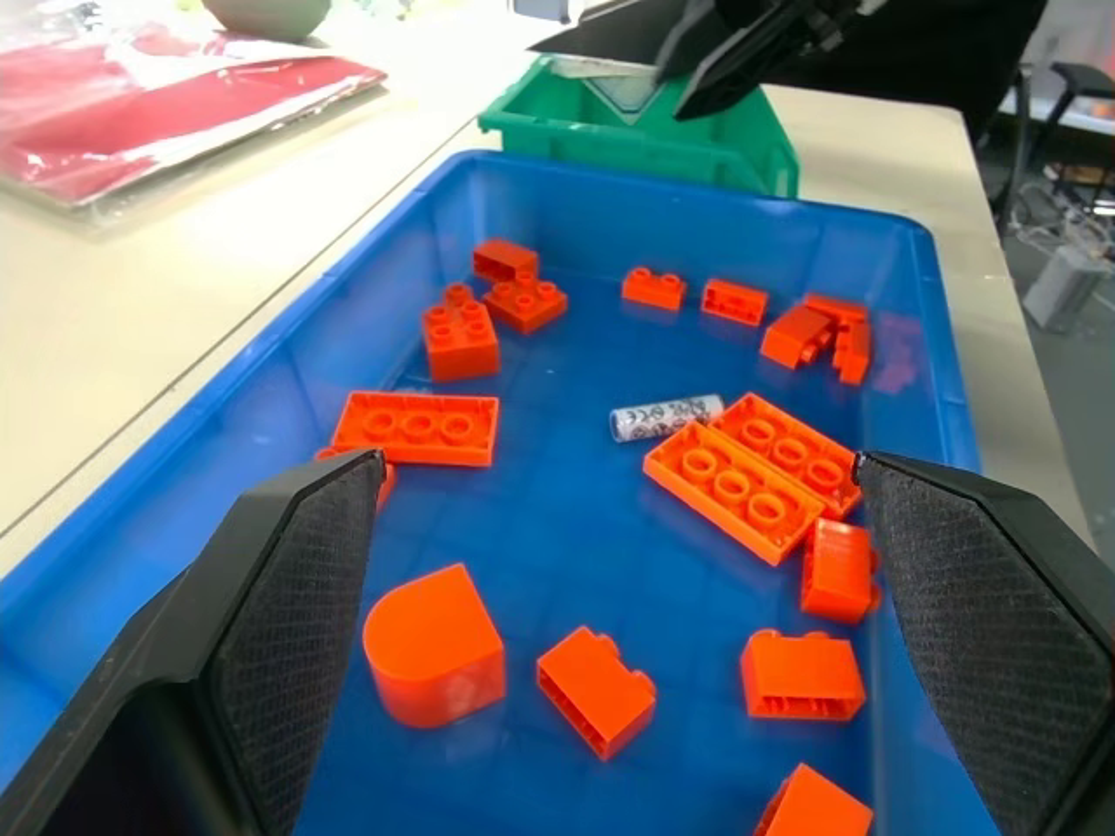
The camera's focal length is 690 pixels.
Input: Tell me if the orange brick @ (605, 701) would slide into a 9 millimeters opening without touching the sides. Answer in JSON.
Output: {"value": false}
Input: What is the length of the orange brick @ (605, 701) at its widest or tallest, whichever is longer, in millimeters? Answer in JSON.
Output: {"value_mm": 31}
